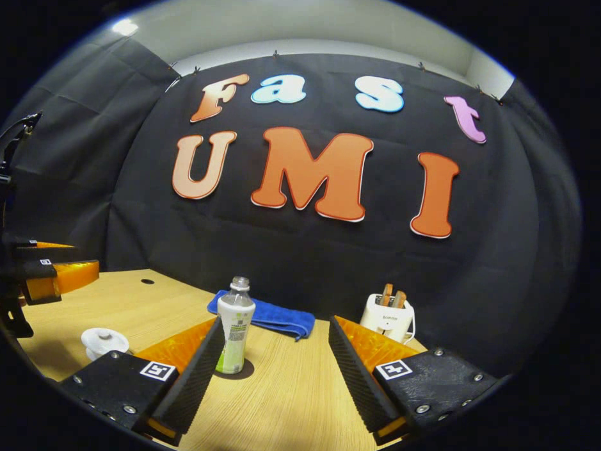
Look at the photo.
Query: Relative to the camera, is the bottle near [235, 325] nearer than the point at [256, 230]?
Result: yes
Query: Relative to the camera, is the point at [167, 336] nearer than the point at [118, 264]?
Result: yes
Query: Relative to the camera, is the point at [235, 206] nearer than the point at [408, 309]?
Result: no
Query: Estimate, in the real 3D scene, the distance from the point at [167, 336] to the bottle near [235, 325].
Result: 235 millimeters
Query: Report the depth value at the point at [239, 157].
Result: 664 millimeters
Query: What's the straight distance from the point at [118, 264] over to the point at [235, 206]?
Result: 777 millimeters
